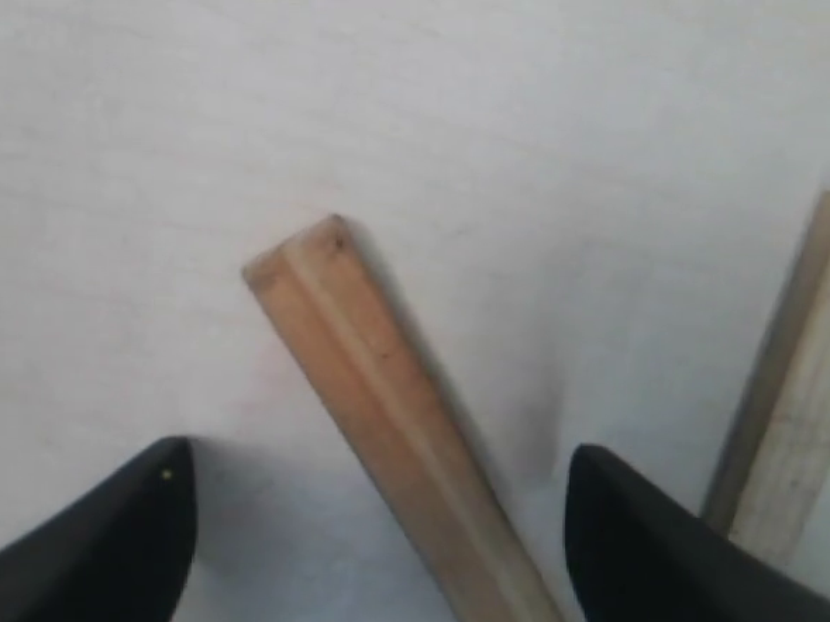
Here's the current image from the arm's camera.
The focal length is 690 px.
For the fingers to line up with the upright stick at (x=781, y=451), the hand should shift 8 cm to the right.
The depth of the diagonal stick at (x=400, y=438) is 12 cm.
